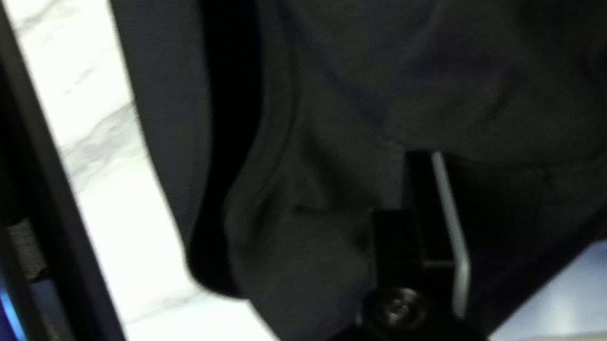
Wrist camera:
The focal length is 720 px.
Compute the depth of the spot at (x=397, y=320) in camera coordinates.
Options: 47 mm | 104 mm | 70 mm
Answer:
104 mm
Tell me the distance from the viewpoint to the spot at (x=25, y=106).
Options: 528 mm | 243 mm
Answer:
243 mm
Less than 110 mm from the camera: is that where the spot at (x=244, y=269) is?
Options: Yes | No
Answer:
No
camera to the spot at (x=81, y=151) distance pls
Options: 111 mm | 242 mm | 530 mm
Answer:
242 mm
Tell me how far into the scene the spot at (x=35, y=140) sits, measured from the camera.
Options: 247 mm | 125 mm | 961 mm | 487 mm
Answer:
247 mm
